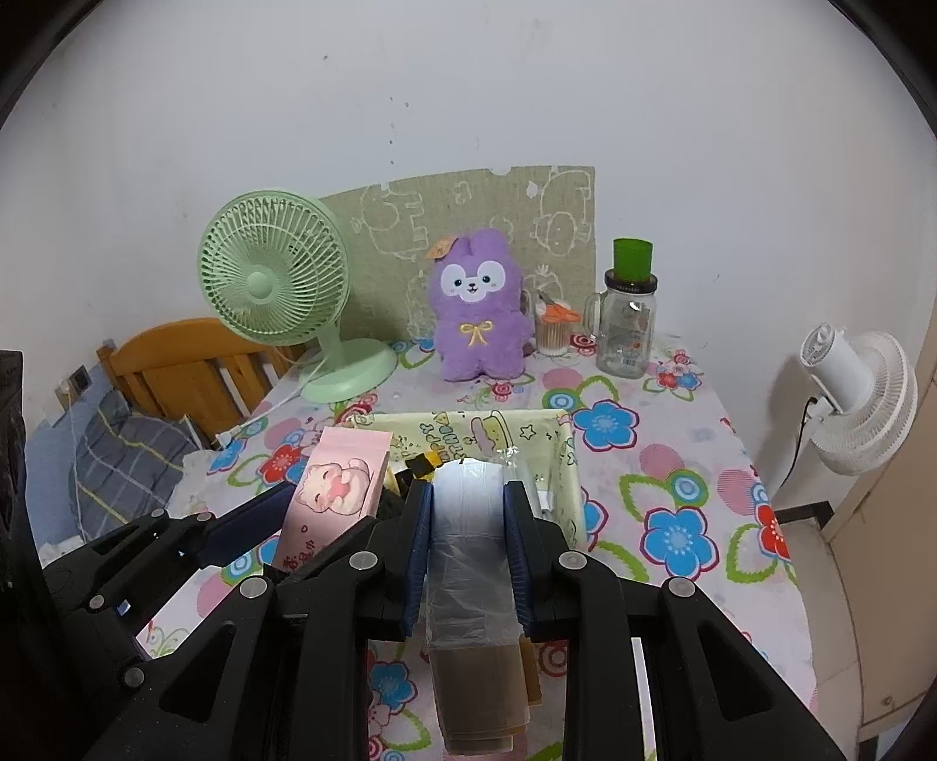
**Question:** How long would a straight line from the purple plush bunny at x=483, y=331 to the green desk fan at x=271, y=254 be? I need it in inches.
**Answer:** Approx. 11.3 in.

**Question:** How much jaw opening does the purple plush bunny require? I need it in inches.
**Answer:** Approx. 4.7 in.

**Question:** Is the purple plush bunny or is the yellow cartoon-print fabric bin the farther one from the camera?
**Answer:** The purple plush bunny.

